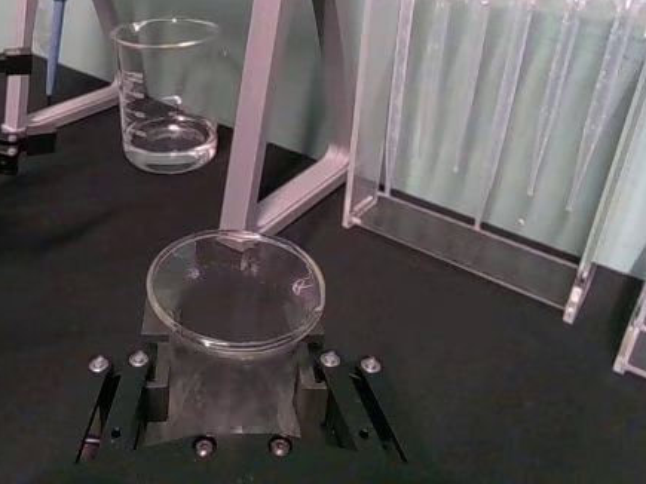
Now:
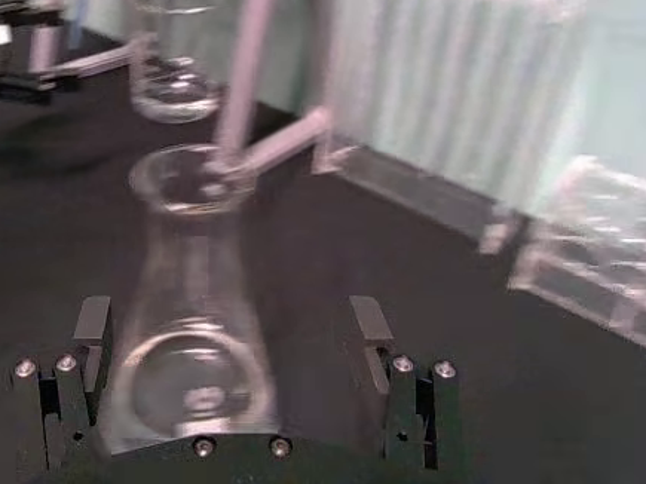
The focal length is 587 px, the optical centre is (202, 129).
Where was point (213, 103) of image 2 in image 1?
[212, 147]
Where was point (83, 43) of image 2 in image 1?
[60, 88]
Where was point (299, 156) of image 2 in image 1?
[317, 208]
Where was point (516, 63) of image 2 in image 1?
[580, 87]
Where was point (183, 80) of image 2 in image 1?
[178, 123]
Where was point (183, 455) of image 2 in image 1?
on the gripper
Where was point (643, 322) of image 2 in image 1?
out of view
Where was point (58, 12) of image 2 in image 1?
[26, 57]
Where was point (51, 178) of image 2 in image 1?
[26, 256]
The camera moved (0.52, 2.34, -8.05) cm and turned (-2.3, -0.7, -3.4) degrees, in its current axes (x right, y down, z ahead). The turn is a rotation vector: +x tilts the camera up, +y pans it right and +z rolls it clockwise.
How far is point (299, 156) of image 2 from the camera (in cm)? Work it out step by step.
In image 1: (317, 208)
Lens distortion: small
Without the rotation = (317, 208) rotated by (2.3, 0.7, 3.4) degrees = (320, 191)
Shift in y = 191 - 156 = 35 px
Pixels from centre = 191 - 129 = 62 px
Depth = (focal length * move down - pixels from centre * move ahead) / shift = (587 * 2.34 - 62 * (-8.05)) / 35 = (1373.58 - (-499.1)) / 35 = 1872.68 / 35 = 53.5 cm
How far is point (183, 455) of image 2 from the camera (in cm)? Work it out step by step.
In image 1: it moves with the camera, so can't triangulate
Estimated depth ~ 9.9 cm
